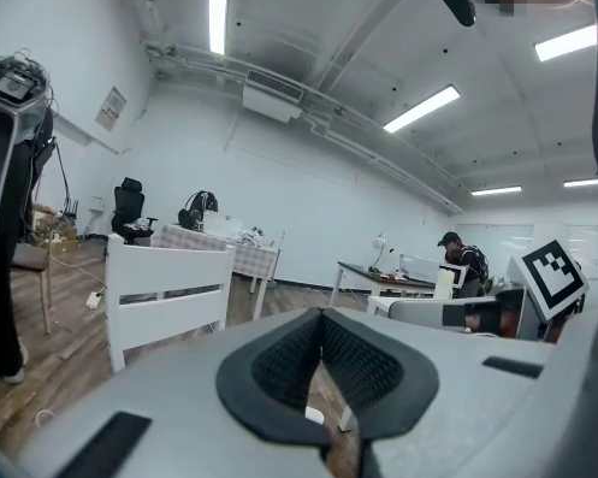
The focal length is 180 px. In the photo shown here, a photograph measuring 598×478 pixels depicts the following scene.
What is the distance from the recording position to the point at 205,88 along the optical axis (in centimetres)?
254.2

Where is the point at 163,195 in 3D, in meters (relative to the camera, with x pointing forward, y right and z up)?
(2.679, -2.242, 0.661)

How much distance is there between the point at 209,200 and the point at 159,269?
5.684 feet

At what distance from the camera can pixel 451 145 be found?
2.938m

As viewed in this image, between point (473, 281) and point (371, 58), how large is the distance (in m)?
3.412

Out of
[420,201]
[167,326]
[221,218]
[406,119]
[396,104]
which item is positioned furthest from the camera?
[420,201]

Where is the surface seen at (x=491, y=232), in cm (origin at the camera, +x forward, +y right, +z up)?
(354.4, 531.1, 5.0)

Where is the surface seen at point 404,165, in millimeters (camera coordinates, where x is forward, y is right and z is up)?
(3671, 2454, 1710)

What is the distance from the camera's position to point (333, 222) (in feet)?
11.967

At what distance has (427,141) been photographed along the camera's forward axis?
319.2 centimetres

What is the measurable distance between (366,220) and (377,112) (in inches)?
89.80

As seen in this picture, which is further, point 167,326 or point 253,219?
point 253,219

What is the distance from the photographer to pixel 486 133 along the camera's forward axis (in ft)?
6.958

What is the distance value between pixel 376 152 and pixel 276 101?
2.240 m

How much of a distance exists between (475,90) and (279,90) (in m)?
3.045

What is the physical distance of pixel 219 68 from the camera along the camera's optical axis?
2070mm

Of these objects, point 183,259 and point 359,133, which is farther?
point 359,133

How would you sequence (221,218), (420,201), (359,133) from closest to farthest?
(221,218) < (359,133) < (420,201)

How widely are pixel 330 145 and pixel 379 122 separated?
1.158 meters

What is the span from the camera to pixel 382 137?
335.2 centimetres

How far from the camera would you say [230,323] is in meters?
1.679

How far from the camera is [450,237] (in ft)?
6.779

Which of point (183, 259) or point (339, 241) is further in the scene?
point (339, 241)
